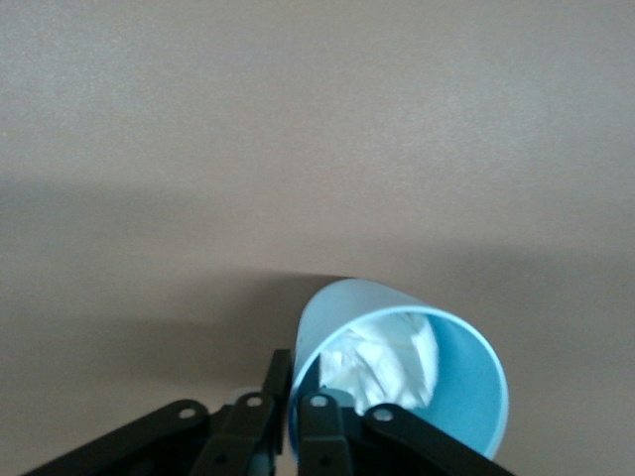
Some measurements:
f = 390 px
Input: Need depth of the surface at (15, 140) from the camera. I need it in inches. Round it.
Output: It's roughly 7 inches from the lens.
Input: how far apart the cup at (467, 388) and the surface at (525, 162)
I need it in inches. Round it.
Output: About 5 inches.
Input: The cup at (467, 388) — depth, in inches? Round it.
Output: It's roughly 7 inches from the lens.
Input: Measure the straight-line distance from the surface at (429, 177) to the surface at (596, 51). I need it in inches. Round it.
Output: Close to 4 inches.
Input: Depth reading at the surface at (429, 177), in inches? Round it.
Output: I'd estimate 8 inches.
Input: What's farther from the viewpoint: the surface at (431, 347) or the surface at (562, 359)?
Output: The surface at (562, 359) is further.
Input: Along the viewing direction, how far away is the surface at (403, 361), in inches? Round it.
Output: It's 7 inches away.
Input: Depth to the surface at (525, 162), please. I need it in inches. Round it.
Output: The surface at (525, 162) sits about 8 inches away.
